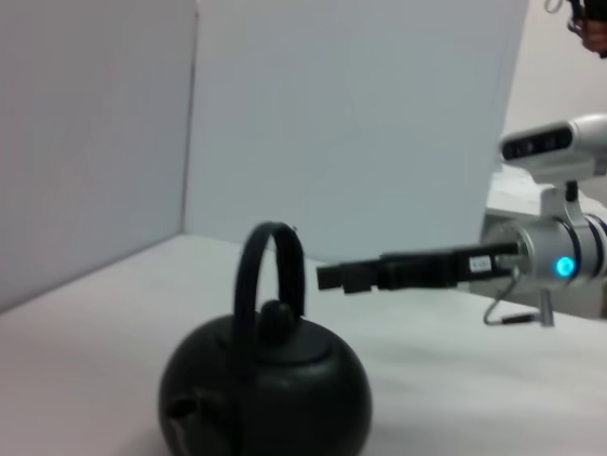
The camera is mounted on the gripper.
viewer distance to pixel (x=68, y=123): 643 millimeters
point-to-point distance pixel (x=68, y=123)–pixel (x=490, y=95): 468 millimeters
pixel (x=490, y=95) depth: 776 millimeters
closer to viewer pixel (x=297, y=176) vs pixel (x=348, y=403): pixel (x=348, y=403)
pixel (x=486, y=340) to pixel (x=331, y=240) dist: 268 millimeters
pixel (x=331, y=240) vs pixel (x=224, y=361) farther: pixel (x=331, y=240)
